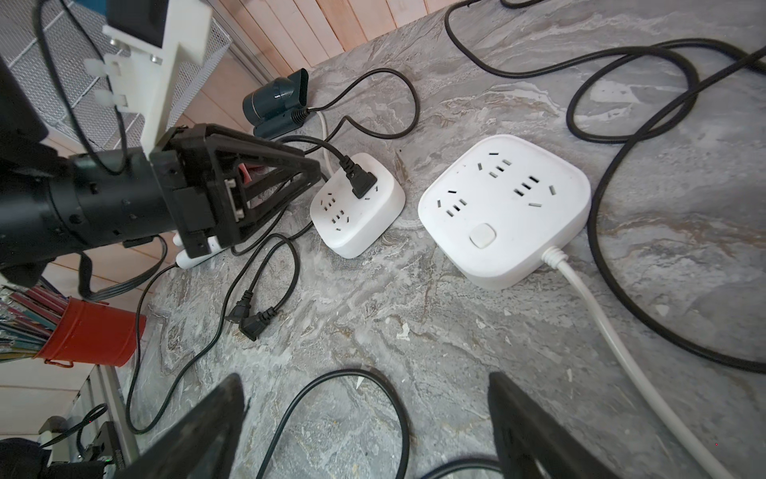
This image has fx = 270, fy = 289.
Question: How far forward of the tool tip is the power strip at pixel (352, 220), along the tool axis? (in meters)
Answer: 0.189 meters

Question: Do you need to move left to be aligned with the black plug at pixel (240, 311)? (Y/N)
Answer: Y

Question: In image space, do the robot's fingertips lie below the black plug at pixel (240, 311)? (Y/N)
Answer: Y

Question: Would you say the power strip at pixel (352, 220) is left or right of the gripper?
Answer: Left

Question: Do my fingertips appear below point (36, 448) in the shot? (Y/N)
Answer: N

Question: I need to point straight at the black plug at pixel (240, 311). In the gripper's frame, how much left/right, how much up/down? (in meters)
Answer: 0.161 meters left and 0.142 meters down

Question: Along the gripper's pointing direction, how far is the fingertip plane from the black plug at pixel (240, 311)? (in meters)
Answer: 0.198 meters

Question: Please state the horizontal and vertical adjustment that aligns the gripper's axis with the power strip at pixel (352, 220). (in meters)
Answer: 0.018 meters left and 0.021 meters down

